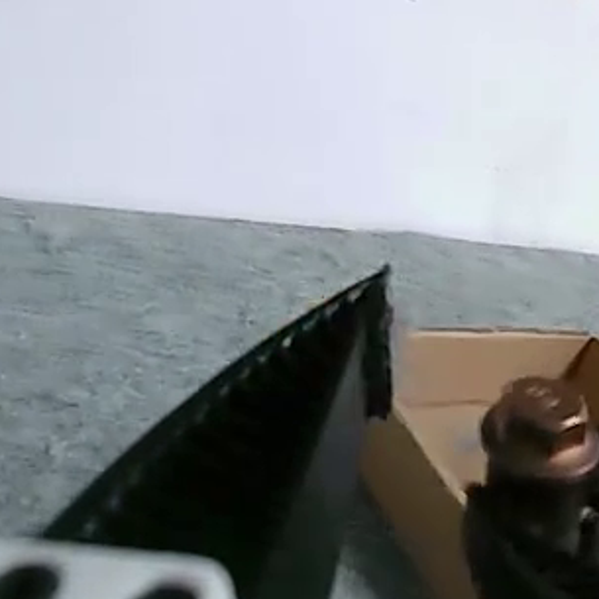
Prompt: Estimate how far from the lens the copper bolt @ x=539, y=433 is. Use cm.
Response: 15 cm

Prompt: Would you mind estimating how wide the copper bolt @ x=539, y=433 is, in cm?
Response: 2 cm

